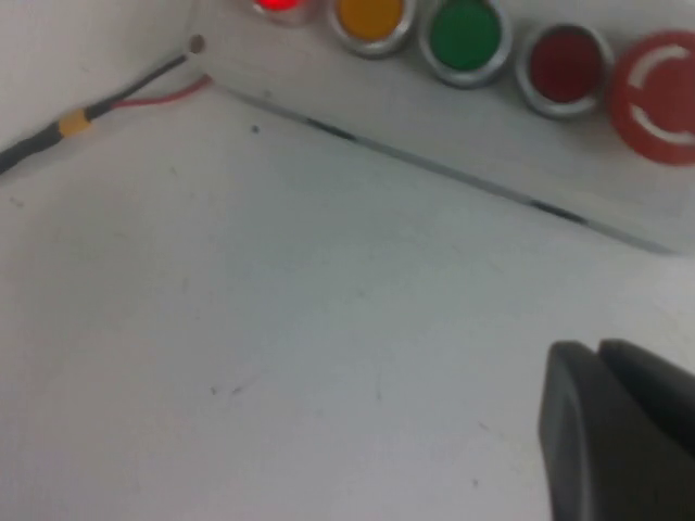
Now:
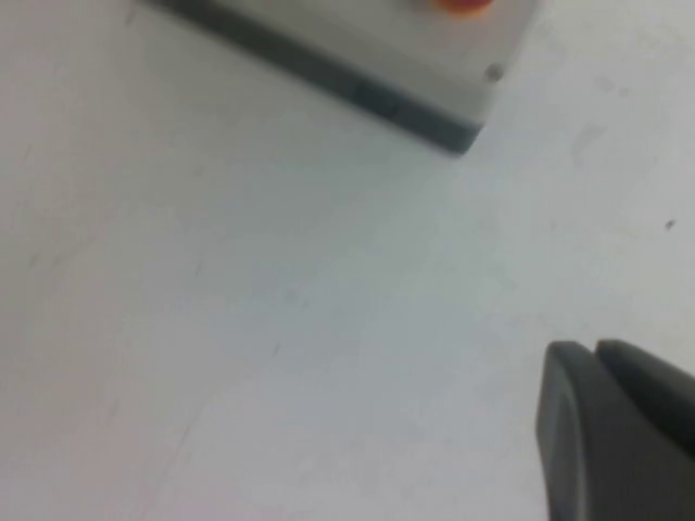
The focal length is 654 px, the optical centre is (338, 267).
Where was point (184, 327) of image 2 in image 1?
[361, 456]
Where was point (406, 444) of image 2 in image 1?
out of view
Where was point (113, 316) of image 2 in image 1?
[290, 446]
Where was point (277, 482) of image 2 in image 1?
out of view
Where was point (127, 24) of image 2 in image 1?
[256, 116]
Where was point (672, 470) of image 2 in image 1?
on the gripper
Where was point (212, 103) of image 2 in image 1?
[359, 201]
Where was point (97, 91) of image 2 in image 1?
[237, 201]
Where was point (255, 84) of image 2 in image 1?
[405, 172]
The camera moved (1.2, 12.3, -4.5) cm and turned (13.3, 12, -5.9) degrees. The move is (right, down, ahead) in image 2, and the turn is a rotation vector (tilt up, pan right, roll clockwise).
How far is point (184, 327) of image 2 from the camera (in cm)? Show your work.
Same point in image 1: (361, 456)
Lens distortion: small
Without the rotation = (361, 456) rotated by (-13.3, -12, 5.9) degrees = (187, 636)
Parallax in y = 636 - 327 = 309 px
Pixels from centre = 636 - 267 = 369 px
Depth = (focal length * move down - pixels from centre * move ahead) / parallax = (654 * 12.3 - 369 * (-4.5)) / 309 = (8044.2 - (-1660.5)) / 309 = 9704.7 / 309 = 31.4 cm
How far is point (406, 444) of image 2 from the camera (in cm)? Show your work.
Same point in image 1: out of view, so can't triangulate
Depth ≈ 30.1 cm
